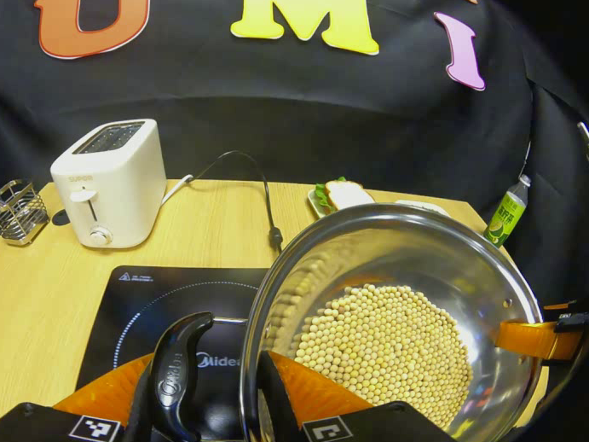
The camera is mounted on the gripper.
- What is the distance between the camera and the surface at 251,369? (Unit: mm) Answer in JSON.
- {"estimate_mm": 101}
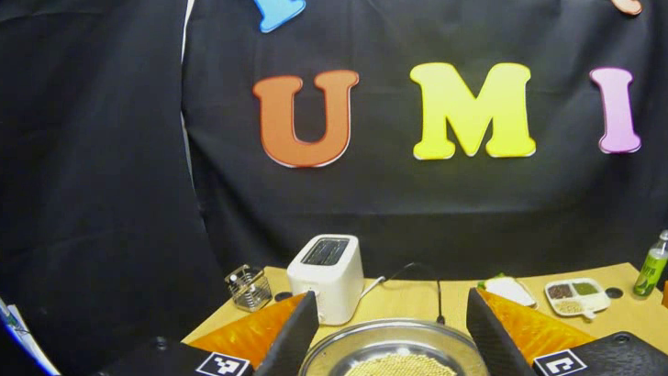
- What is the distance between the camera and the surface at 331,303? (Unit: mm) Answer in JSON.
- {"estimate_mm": 536}
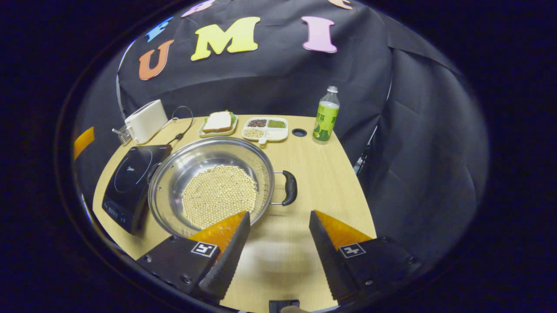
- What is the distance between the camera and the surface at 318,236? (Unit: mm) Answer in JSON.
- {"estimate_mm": 104}
